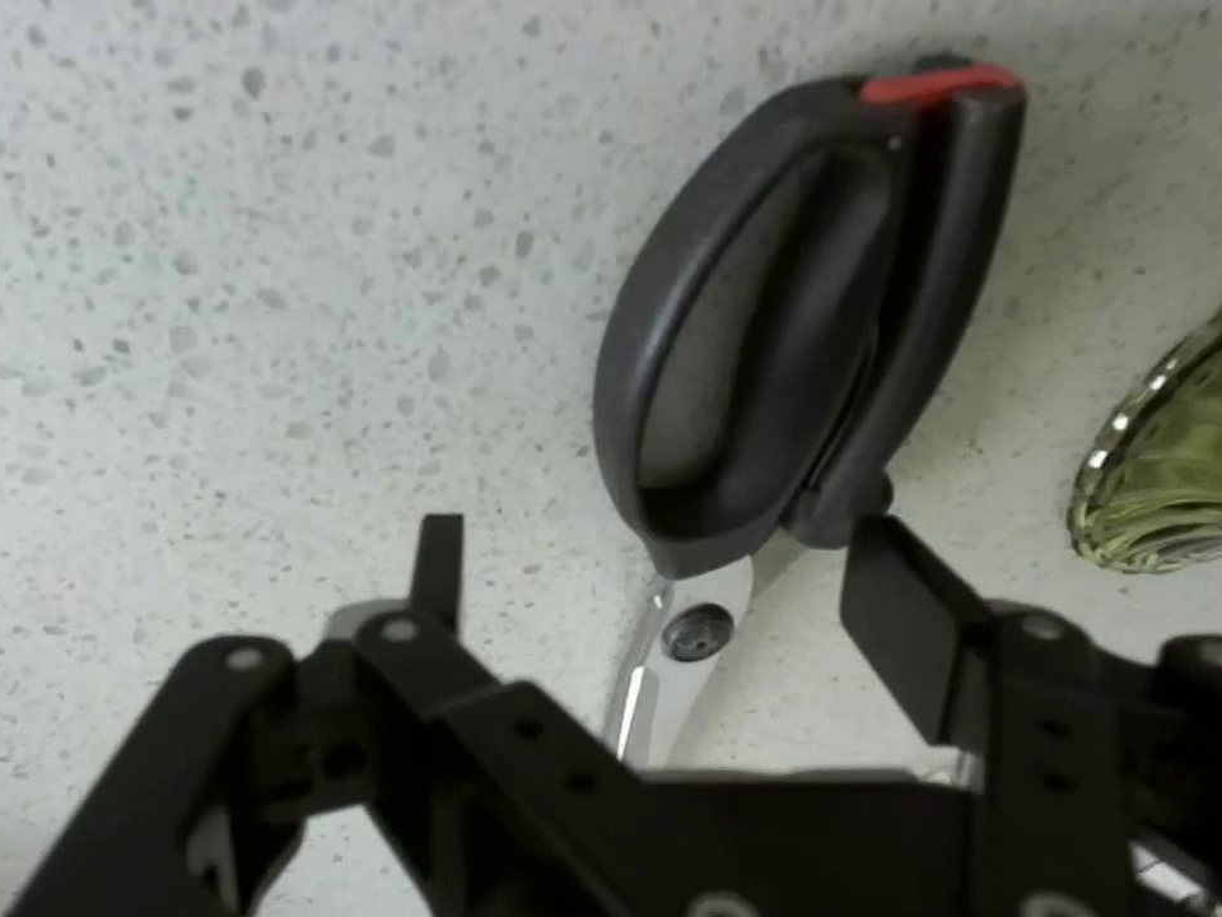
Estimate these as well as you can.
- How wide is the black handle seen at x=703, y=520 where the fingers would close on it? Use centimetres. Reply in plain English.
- The real-world width of the black handle seen at x=703, y=520 is close to 4.6 cm.
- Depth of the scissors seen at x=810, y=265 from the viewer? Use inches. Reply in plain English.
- The scissors seen at x=810, y=265 appears at a camera distance of 6.3 in.
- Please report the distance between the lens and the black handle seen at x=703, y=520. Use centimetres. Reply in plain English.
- The distance between the lens and the black handle seen at x=703, y=520 is 19.6 cm.
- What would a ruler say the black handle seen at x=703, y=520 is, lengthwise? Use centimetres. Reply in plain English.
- The estimate for the length of the black handle seen at x=703, y=520 is 9.3 cm.
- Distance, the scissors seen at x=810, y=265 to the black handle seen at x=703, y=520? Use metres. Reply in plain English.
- Taking depth into account, the scissors seen at x=810, y=265 and the black handle seen at x=703, y=520 are 0.059 m apart.
